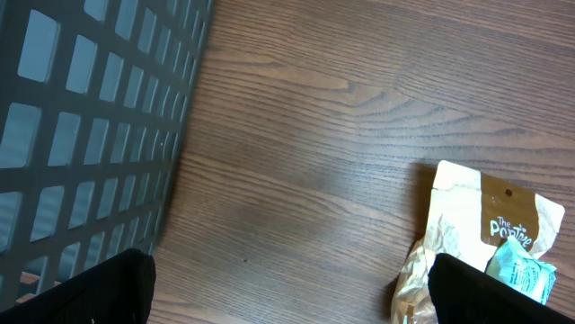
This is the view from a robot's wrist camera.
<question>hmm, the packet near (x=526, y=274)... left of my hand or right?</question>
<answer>right</answer>
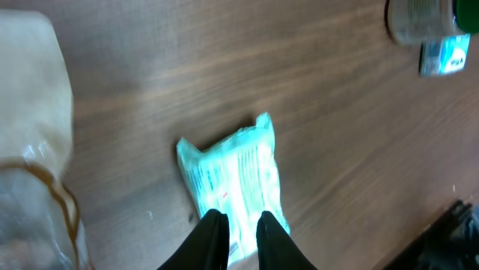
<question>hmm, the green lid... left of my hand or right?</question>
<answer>right</answer>
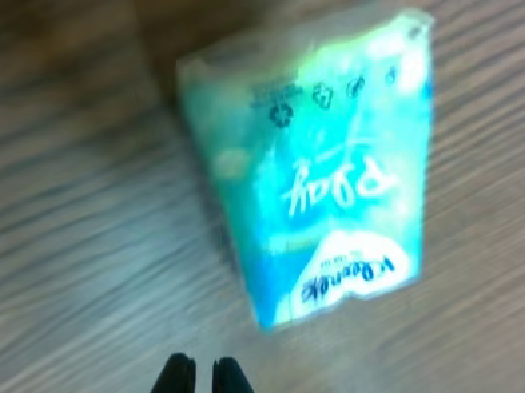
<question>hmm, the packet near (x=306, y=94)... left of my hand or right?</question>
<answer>right</answer>
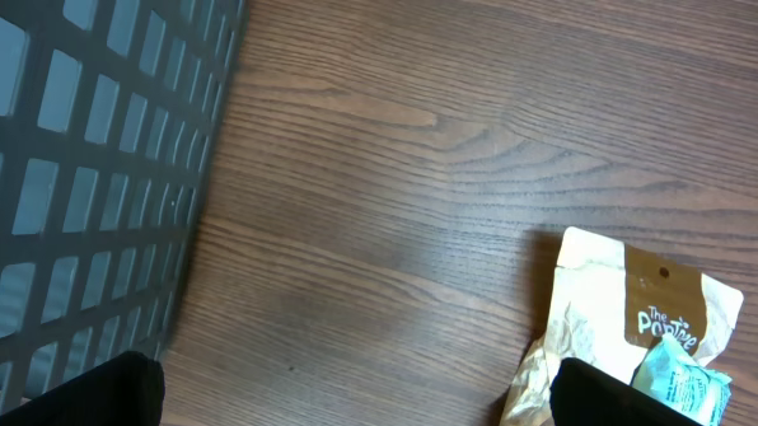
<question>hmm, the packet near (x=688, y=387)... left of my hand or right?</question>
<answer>right</answer>
